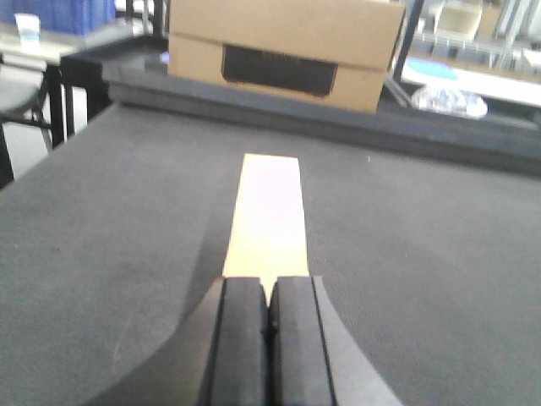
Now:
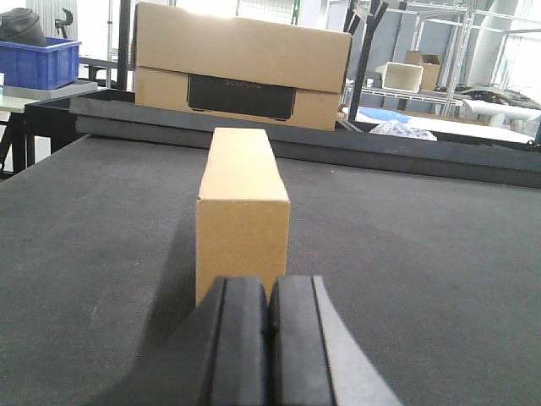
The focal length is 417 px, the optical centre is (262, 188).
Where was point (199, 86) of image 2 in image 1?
[235, 57]
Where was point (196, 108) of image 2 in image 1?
[230, 80]
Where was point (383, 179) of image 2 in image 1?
[423, 171]
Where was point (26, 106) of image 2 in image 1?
[62, 58]
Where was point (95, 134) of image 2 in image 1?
[128, 102]
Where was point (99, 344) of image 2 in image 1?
hidden
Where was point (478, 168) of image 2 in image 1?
[530, 162]
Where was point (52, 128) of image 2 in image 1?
[88, 79]
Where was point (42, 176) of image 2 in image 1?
[73, 160]
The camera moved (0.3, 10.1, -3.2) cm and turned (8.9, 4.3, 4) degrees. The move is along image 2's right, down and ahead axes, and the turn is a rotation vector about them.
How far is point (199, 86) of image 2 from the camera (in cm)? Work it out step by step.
In image 1: (235, 57)
Lens distortion: small
Without the rotation = (235, 57) rotated by (-8.9, -4.3, -4) degrees = (198, 128)
Disparity in y = 128 - 86 = 42 px
Pixels from centre = 128 - 188 = -60 px
Depth = (focal length * move down - pixels from centre * move ahead) / disparity = (417 * 10.1 - (-60) * (-3.2)) / 42 = (4211.7 - 192) / 42 = 4019.7 / 42 = 95.7 cm
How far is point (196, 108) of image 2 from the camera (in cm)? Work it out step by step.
In image 1: (230, 80)
Lens distortion: small
Without the rotation = (230, 80) rotated by (-8.9, -4.3, -4) degrees = (194, 150)
Disparity in y = 150 - 108 = 42 px
Pixels from centre = 150 - 188 = -38 px
Depth = (focal length * move down - pixels from centre * move ahead) / disparity = (417 * 10.1 - (-38) * (-3.2)) / 42 = (4211.7 - 121.6) / 42 = 4090.1 / 42 = 97.4 cm
